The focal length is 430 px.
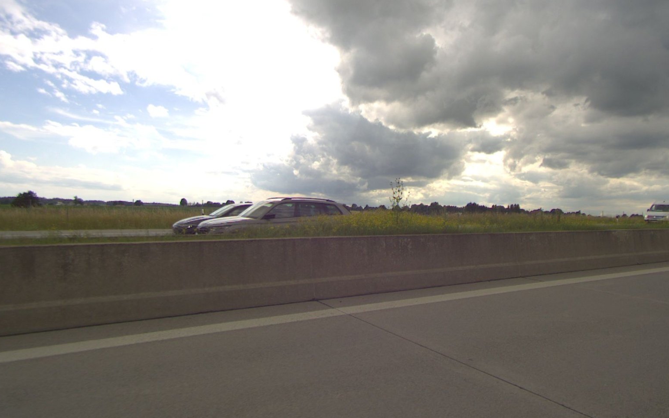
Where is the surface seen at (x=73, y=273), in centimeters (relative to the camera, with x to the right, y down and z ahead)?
(-304, 73, 489)

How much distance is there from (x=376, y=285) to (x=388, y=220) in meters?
1.33

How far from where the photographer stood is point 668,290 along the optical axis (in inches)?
310

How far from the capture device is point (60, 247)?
4.80m

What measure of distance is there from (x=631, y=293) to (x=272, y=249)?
239 inches

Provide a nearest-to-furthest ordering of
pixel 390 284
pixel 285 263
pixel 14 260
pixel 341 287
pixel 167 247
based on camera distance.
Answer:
pixel 14 260
pixel 167 247
pixel 285 263
pixel 341 287
pixel 390 284

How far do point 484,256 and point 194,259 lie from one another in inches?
228

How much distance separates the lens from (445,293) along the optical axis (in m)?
7.00

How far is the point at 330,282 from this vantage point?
21.9 ft

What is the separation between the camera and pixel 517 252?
9.35m

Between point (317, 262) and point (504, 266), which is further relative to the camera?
point (504, 266)

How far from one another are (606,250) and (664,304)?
16.6 ft

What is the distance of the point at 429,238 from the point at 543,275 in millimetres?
2969

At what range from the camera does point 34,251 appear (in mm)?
4694

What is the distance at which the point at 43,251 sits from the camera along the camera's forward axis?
4.73 m

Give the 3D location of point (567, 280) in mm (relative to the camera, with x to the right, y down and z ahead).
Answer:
(4596, 1352, 8639)

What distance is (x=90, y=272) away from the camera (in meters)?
4.96

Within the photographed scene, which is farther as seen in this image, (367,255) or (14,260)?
(367,255)

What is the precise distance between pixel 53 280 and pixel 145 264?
3.22 feet

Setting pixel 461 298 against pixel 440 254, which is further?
pixel 440 254

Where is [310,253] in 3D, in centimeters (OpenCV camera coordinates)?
(-37, 66, 661)

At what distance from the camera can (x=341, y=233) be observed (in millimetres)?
7530

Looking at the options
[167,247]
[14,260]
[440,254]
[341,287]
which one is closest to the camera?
[14,260]
